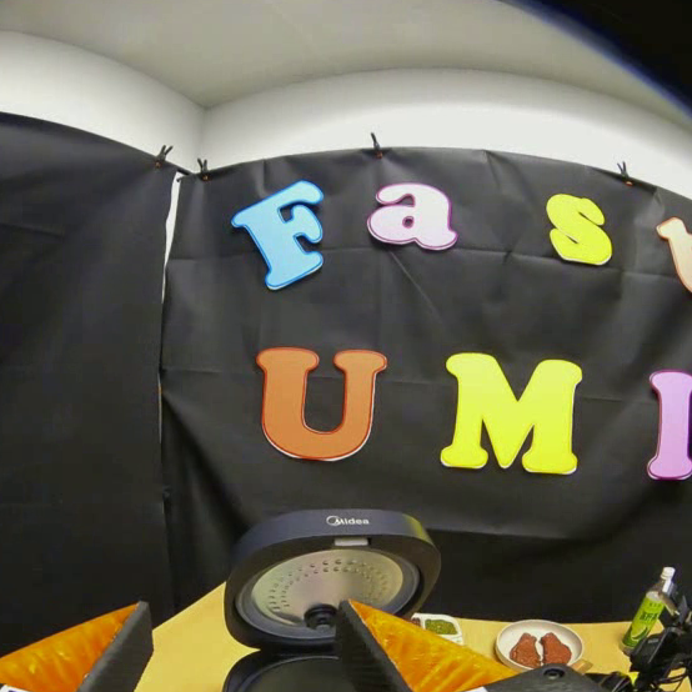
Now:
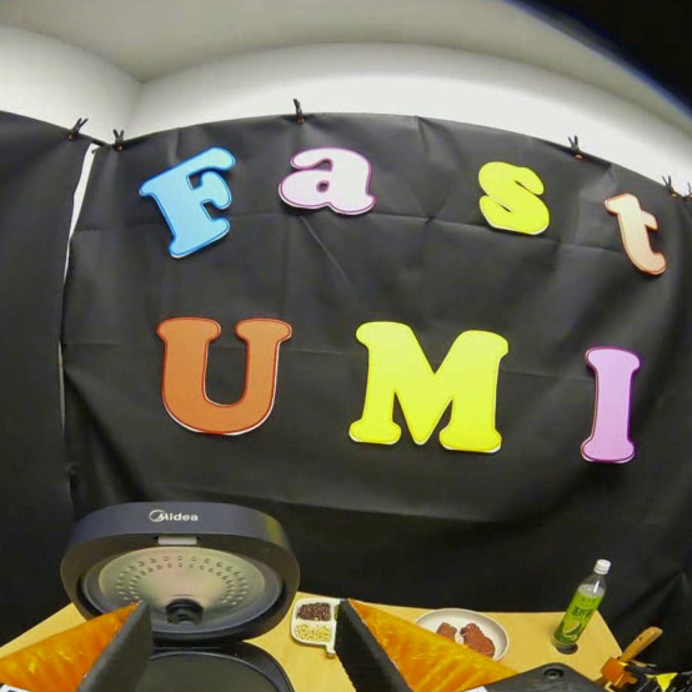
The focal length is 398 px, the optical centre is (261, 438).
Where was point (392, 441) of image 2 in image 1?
[480, 465]
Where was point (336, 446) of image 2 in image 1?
[428, 471]
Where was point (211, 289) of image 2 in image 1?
[307, 320]
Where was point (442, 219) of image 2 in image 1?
[519, 252]
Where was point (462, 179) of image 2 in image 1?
[532, 212]
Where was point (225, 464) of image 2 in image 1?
[321, 488]
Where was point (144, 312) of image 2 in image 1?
[242, 342]
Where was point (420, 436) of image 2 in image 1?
[504, 460]
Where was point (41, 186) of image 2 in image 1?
[135, 213]
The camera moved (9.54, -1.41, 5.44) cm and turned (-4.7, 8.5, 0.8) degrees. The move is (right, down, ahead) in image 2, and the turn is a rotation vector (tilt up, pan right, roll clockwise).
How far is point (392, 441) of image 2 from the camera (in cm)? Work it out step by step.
In image 1: (480, 465)
Lens distortion: too large to triangulate
Depth ≈ 87.2 cm
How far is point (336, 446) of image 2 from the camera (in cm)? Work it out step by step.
In image 1: (428, 471)
Lens distortion: too large to triangulate
Depth ≈ 90.8 cm
